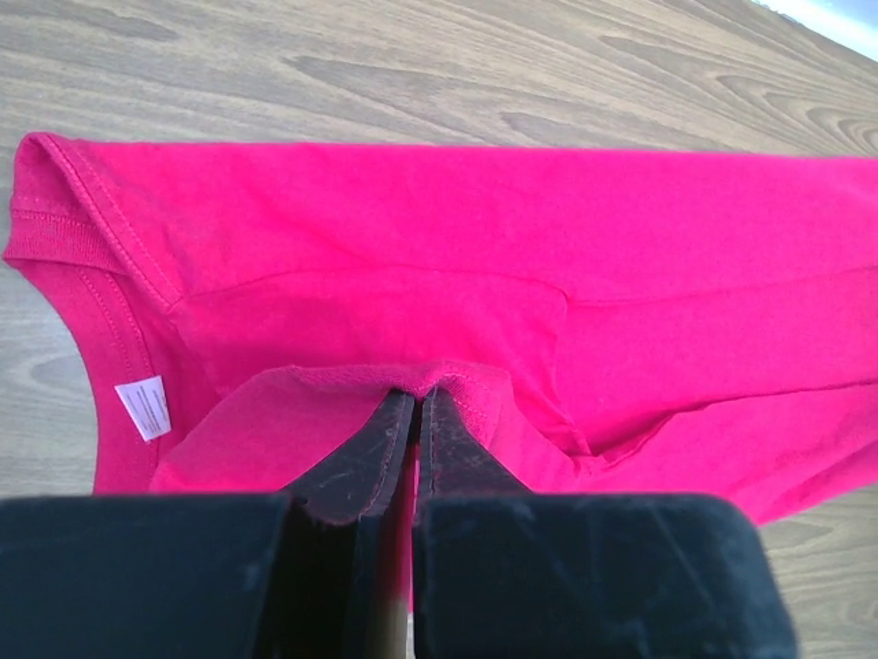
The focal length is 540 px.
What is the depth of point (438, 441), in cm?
10.1
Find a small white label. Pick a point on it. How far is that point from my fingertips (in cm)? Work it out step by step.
Where the fingertips would meet: at (421, 395), depth ≈ 14.9 cm
Small white label: at (144, 407), depth ≈ 23.1 cm
Ahead = object depth - fingertip depth = 23.1 - 14.9 = 8.2 cm
Right of the fingertips ≈ -12.4 cm
Down from the fingertips ≈ 1.4 cm
Distance = √(ahead² + right² + down²) = √(8.2² + (-12.4)² + 1.4²) = 14.9 cm
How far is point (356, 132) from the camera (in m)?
0.283
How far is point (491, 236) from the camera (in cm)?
30.2
